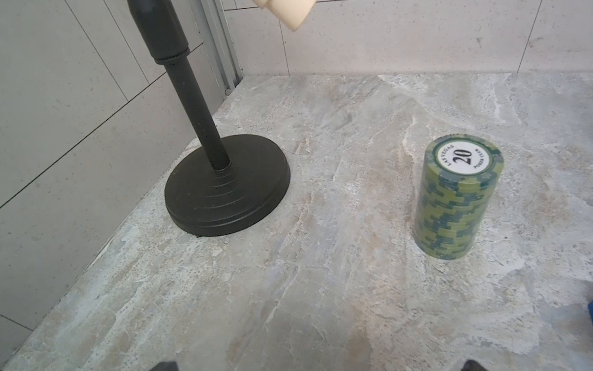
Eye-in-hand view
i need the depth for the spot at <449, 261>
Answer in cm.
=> 18.4 centimeters
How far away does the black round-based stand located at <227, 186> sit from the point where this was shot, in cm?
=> 25.7 centimeters
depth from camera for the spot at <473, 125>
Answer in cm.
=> 27.3 centimeters
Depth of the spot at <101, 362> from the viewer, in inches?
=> 7.4 inches
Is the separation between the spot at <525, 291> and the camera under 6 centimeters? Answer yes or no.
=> No
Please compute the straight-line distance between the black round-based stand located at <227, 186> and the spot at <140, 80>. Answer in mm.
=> 190 millimeters
